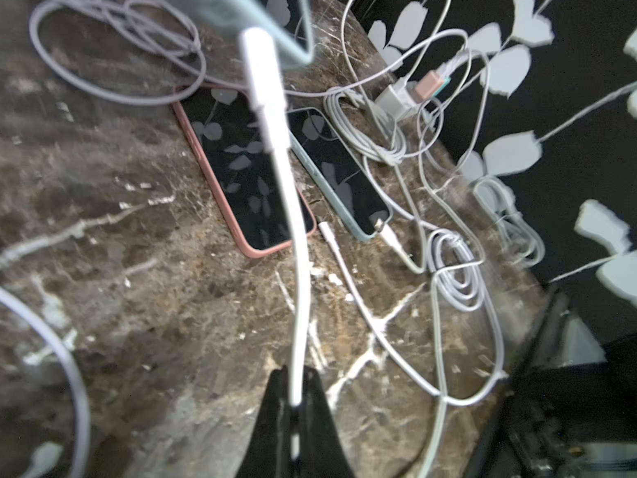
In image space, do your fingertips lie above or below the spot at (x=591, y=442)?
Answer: In the shot, the fingertips are above the spot at (x=591, y=442).
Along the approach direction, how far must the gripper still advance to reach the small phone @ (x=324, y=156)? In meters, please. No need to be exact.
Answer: About 0.23 m along the axis.
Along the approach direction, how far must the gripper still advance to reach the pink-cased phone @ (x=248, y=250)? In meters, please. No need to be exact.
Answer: About 0.10 m along the axis.
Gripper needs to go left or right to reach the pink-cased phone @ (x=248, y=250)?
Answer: I'm going with left.
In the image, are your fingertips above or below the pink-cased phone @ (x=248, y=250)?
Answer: The fingertips appear below the pink-cased phone @ (x=248, y=250) in the image.
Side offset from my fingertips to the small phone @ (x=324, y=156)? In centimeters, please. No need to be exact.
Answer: My estimate is 3 cm to the right.
